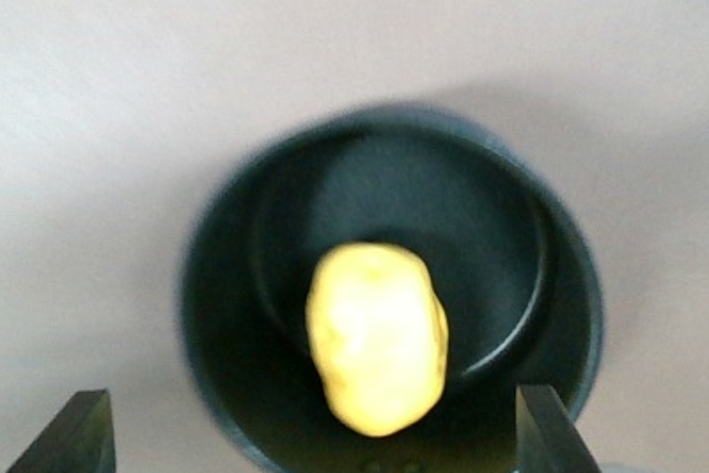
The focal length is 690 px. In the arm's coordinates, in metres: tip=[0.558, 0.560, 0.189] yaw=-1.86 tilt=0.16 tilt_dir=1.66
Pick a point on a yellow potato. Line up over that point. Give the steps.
Yellow potato: at (374, 312)
Going straight down, the gripper lands at: (389, 203)
Error right in the image: about -0.001 m
Error up in the image: about -0.035 m
Image right, in the arm's axes = (cos(yaw), sin(yaw)) = (cos(-1.86), sin(-1.86)) = (-0.285, -0.958)
Image up, in the arm's axes = (-sin(yaw), cos(yaw)) = (0.958, -0.285)
Move = error right * image right + error up * image up = -0.001 * (-0.285, -0.958) + (-0.035) * (0.958, -0.285) = (-0.033, 0.011) m
Target = tip + move = (0.558, 0.560) + (-0.033, 0.011) = (0.525, 0.571) m
Distance to move = sqrt((-0.033)^2 + 0.011^2) = 0.035 m
Lined up before the move (within 0.02 m)? 0.035 >= 0.02, so no
